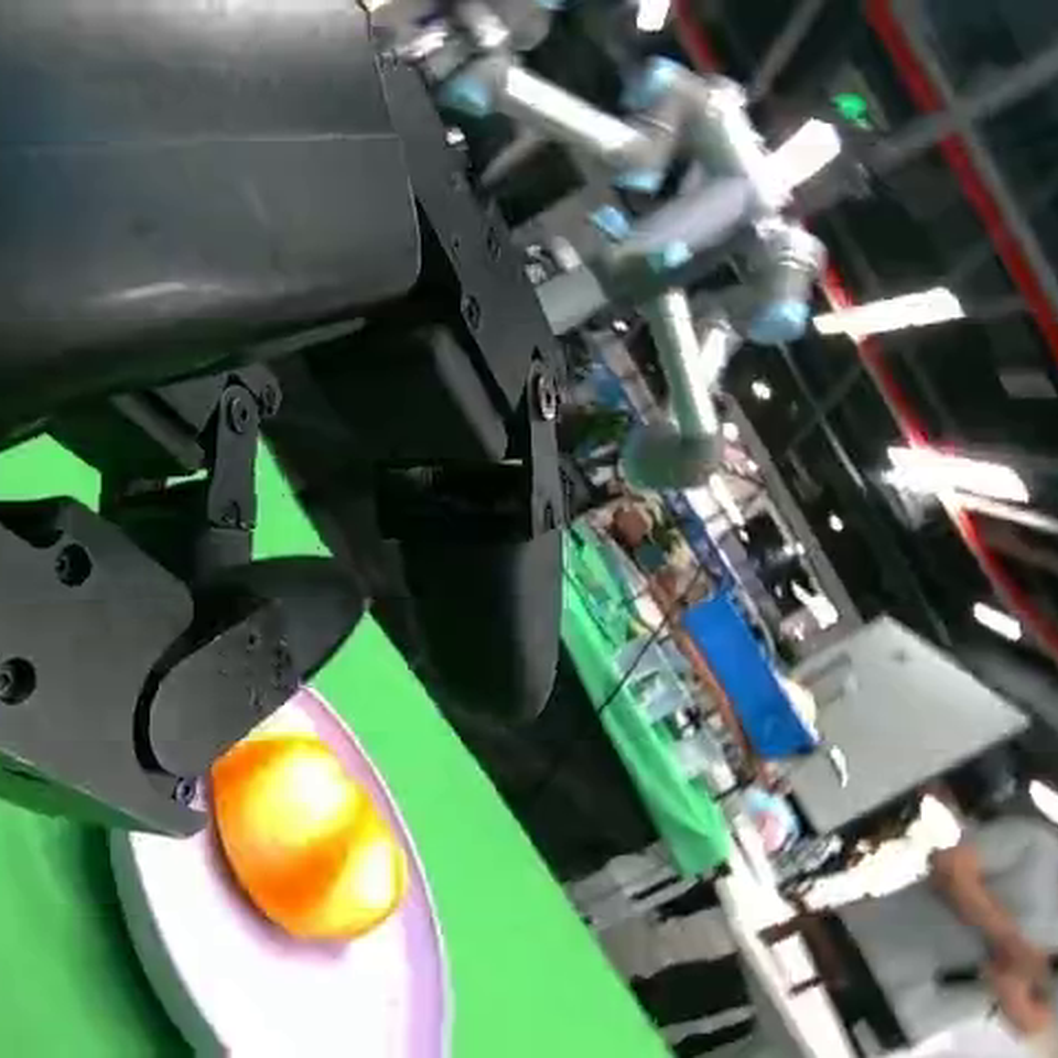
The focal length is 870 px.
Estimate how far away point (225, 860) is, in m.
0.32
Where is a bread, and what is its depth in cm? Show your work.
Location: (298, 838)
Edge pixels: (232, 880), (374, 795)
Apparent size = sqrt((374 - 232)**2 + (880 - 795)**2) = 165 px
Real size ~ 6.4 cm
Depth = focal length * real size / apparent size = 870 * 6.4 / 165 = 33.7 cm
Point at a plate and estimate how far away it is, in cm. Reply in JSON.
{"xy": [393, 1003], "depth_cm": 35.4}
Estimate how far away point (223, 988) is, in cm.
28.2
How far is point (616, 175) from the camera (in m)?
1.85
